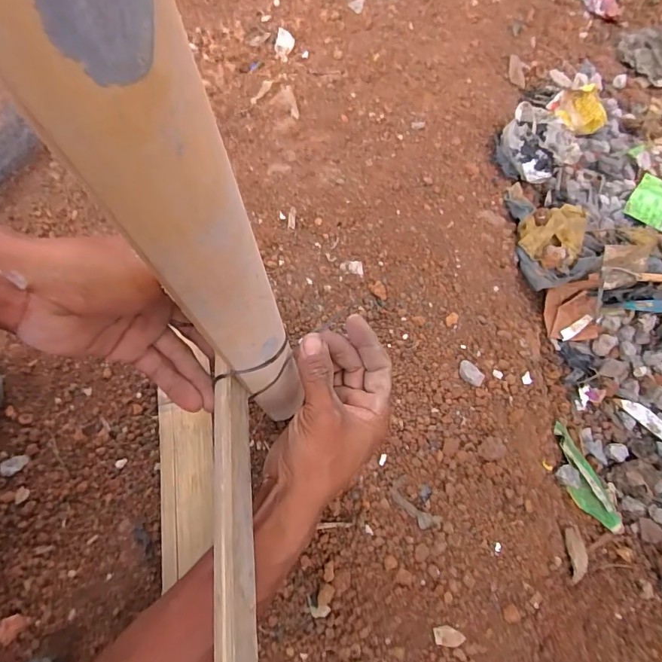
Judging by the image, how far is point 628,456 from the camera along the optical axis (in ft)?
1.582

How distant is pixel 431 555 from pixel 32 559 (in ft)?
1.215

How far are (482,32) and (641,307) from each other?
0.478m

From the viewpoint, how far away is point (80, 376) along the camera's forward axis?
47.3 cm

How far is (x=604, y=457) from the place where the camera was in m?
0.488

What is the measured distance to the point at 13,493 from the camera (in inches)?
17.12

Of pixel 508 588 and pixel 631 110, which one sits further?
pixel 631 110

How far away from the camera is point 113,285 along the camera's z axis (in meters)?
0.238

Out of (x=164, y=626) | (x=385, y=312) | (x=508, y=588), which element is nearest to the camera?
(x=164, y=626)

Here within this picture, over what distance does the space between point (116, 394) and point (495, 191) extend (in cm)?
50.5

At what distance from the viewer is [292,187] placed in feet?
1.794

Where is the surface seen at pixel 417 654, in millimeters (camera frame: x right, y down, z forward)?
(72, 268, 356)

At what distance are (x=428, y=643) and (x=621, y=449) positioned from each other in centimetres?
30.7

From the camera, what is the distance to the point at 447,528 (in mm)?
390

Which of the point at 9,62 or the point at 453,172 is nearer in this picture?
the point at 9,62

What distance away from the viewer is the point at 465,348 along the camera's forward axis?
46.3cm

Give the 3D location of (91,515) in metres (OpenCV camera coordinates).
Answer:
(-0.231, 0.178, 0.422)

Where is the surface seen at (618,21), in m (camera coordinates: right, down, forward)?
(0.500, -0.538, 0.742)

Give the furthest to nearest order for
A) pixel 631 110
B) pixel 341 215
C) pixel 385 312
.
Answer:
1. pixel 631 110
2. pixel 341 215
3. pixel 385 312

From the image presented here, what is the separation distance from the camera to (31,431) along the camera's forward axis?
0.450 meters

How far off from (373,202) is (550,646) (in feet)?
1.544

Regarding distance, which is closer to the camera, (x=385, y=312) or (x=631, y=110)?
(x=385, y=312)

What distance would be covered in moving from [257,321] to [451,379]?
283 millimetres
